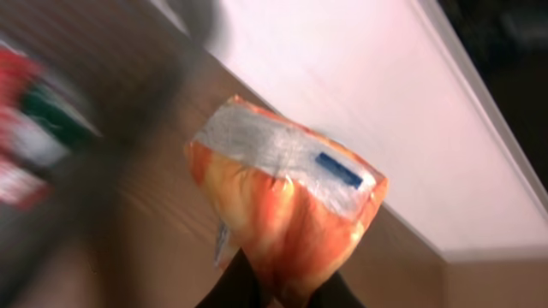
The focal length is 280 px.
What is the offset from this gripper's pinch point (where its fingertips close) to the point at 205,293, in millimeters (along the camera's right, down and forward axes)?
(-113, 189, 346)

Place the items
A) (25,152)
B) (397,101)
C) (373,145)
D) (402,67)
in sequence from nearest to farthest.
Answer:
(25,152)
(402,67)
(397,101)
(373,145)

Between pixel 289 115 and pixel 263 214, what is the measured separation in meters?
0.632

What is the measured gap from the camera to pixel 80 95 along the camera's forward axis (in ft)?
1.314

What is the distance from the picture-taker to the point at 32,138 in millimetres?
322

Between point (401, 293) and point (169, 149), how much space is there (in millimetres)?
784

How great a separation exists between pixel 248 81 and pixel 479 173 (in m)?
0.613

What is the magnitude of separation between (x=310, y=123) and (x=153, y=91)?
1.210 ft

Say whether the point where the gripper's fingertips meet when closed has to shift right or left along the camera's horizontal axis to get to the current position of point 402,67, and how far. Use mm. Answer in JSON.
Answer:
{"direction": "right", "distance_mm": 234}

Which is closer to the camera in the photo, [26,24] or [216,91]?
[26,24]

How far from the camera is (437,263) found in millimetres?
1065

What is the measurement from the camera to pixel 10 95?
314 mm

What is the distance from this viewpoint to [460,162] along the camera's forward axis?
2.223 ft

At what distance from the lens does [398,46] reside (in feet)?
1.595

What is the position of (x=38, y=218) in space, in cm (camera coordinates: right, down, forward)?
(-28.8, 7.8, 33.3)

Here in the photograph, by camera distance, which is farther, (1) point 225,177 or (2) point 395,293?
(2) point 395,293

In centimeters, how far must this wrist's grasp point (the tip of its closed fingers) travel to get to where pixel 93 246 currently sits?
36.9

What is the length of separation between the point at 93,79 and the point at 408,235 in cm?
100.3

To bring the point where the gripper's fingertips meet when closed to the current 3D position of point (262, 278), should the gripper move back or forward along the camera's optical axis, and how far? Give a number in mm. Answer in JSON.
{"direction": "back", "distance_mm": 25}

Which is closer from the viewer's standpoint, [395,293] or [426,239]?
[395,293]

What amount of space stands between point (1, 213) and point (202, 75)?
381 millimetres

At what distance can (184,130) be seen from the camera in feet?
1.655

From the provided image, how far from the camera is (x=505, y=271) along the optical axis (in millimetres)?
942

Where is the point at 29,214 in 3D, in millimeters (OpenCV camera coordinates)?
(-295, 72, 329)

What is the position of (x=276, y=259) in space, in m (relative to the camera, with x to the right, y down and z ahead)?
(0.000, 0.026, 0.069)

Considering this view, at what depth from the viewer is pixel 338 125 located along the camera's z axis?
676 millimetres

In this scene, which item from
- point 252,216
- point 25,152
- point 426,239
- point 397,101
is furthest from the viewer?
point 426,239
